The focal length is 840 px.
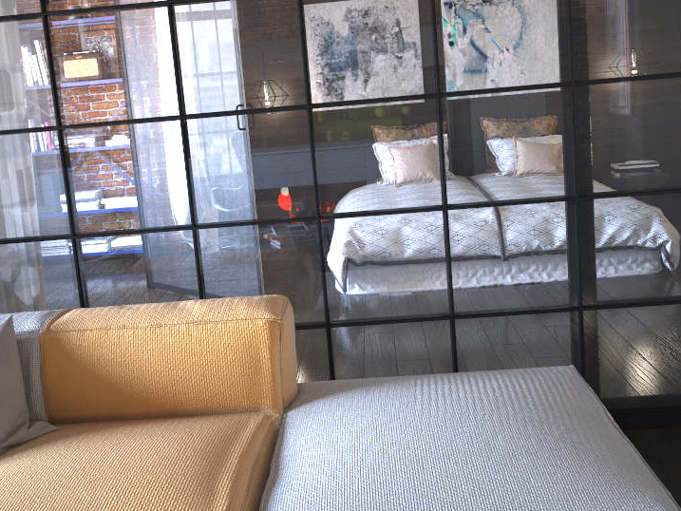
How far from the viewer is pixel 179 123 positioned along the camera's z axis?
9.20 feet

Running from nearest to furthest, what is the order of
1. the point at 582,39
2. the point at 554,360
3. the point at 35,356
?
the point at 35,356 → the point at 582,39 → the point at 554,360

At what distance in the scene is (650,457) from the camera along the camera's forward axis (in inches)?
107

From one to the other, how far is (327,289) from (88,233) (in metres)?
0.84

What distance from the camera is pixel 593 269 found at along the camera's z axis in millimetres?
2851

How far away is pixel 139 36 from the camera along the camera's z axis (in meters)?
2.75

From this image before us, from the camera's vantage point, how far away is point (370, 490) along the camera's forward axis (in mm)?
1823

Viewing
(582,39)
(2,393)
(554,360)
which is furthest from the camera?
(554,360)

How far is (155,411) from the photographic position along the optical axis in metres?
2.39

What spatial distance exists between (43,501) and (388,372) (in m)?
1.38

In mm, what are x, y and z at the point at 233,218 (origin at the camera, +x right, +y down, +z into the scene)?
(-366, -125, 2859)

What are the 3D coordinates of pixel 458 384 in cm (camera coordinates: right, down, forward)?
(33, 36, 238)

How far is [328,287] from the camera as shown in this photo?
2894 millimetres

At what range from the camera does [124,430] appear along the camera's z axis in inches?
86.9

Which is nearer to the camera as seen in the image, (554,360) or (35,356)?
(35,356)

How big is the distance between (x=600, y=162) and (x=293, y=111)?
40.4 inches

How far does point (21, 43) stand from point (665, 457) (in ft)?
8.18

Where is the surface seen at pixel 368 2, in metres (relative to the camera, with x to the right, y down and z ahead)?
(0.09, -0.82, 2.71)

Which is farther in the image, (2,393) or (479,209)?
(479,209)

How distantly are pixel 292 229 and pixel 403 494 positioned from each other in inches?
49.3

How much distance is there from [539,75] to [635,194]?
19.9 inches

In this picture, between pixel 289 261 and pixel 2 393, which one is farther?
pixel 289 261

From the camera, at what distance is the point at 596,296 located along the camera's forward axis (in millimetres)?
2869
